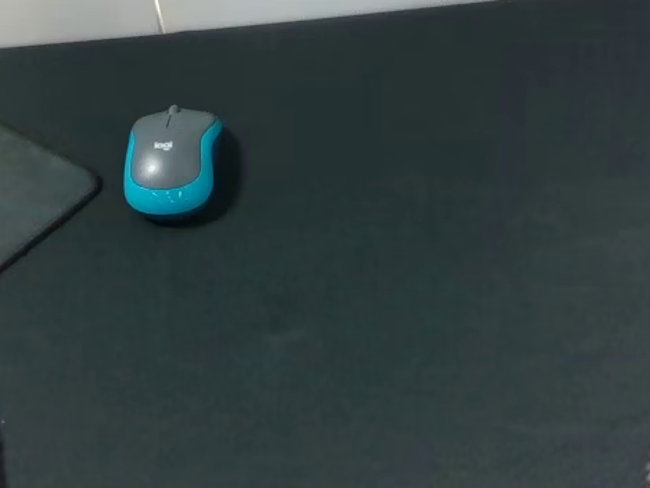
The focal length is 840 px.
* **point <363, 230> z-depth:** 19 inches
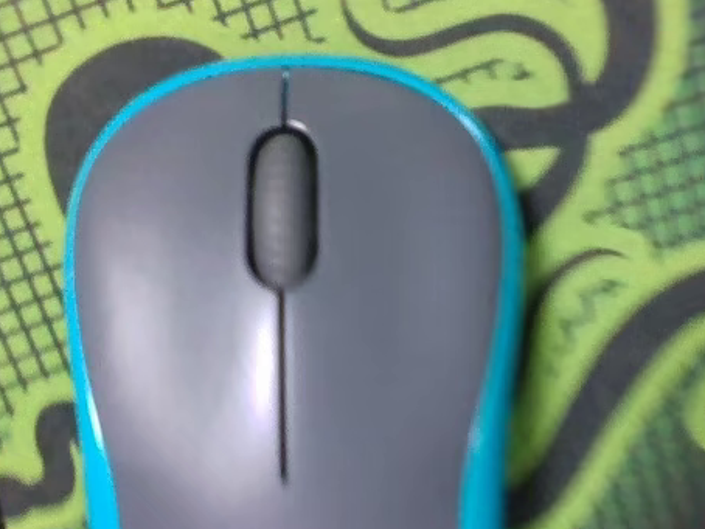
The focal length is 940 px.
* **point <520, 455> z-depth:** 6 inches
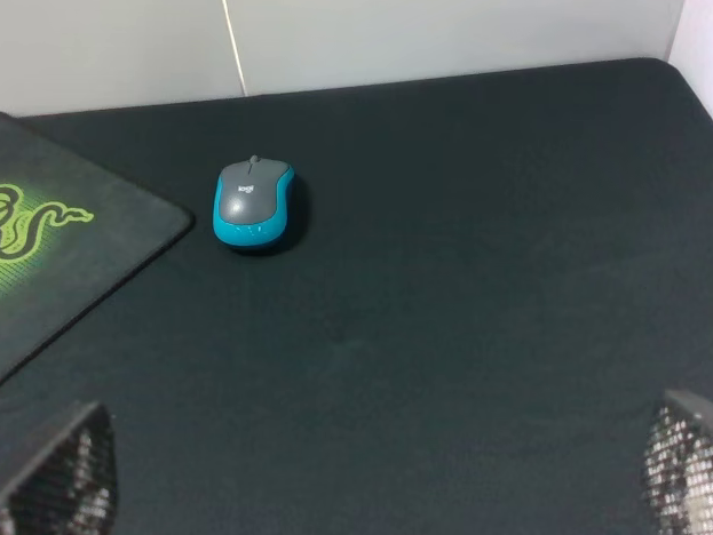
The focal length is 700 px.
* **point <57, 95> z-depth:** 25 inches
